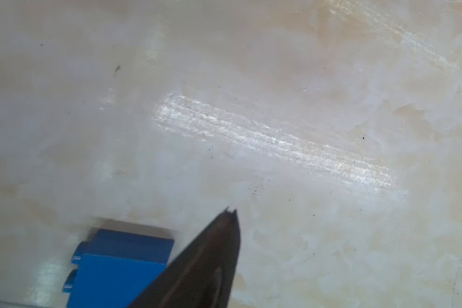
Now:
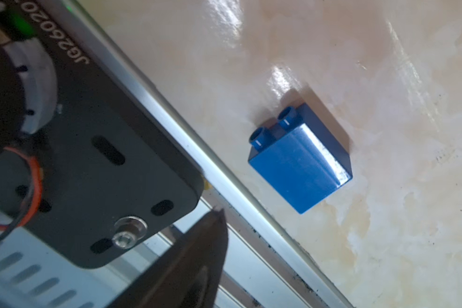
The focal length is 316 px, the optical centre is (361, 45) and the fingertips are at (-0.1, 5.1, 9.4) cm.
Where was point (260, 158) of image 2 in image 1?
[74, 300]
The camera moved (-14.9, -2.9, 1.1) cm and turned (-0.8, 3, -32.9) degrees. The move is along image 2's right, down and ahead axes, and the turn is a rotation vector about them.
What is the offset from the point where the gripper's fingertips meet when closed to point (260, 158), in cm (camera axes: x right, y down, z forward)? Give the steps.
Match in image 1: (74, 300)
Lens distortion: small
With the camera's turn undone = (74, 300) rotated by (0.8, -3, 32.9) degrees = (-54, 97)
Shift in x = -54 - 260 = -314 px
Pixels from centre = -54 - 361 = -415 px
Depth = (focal length * move right - pixels from centre * move ahead) / shift = (316 * (-14.9) - (-415) * 1.1) / (-314) = (-4708.4 - (-456.5)) / (-314) = -4251.9 / (-314) = 13.5 cm
Right of the camera ≈ -4.3 cm
Down from the camera ≈ 4.5 cm
From the fingertips = (right, down, depth) - fingertips = (-4.3, 4.5, 13.5) - (-0.1, 5.1, 9.4) = (-4.2, -0.6, 4.1) cm
Between the fingers? no
